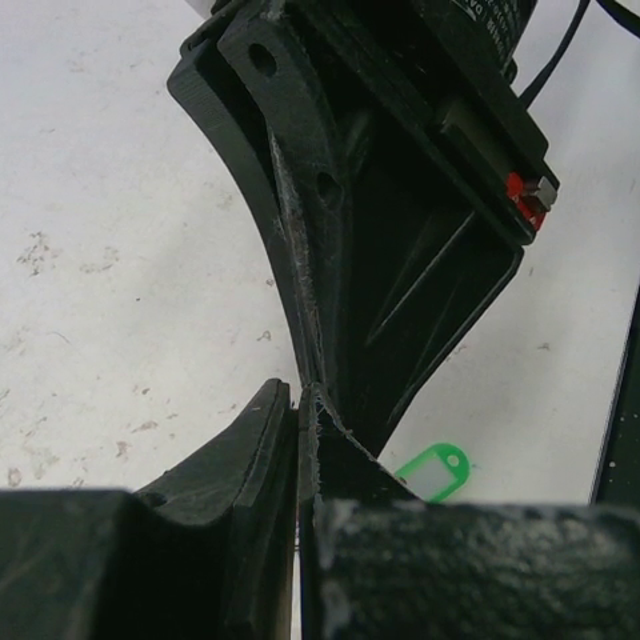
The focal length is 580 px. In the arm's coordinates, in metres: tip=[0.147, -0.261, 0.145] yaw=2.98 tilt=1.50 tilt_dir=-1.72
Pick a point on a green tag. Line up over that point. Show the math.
Green tag: pixel (435, 474)
Spot straight below the gripper: (329, 536)
Gap right in the image ≈ 0.050 m
Gap up in the image ≈ 0.028 m
Image right, in the arm's axes = (cos(yaw), sin(yaw)) = (cos(2.98), sin(2.98)) = (-0.987, 0.161)
Image up, in the arm's axes = (-sin(yaw), cos(yaw)) = (-0.161, -0.987)
Move = gap right × image right + gap up × image up = 0.050 × (-0.987, 0.161) + 0.028 × (-0.161, -0.987) = (-0.054, -0.020) m
New position = tip + move = (0.147, -0.261) + (-0.054, -0.020) = (0.093, -0.281) m
Distance to move = √((-0.054)² + (-0.020)²) = 0.058 m
Lined up before moving (within 0.02 m)? 0.058 ≥ 0.02, so no
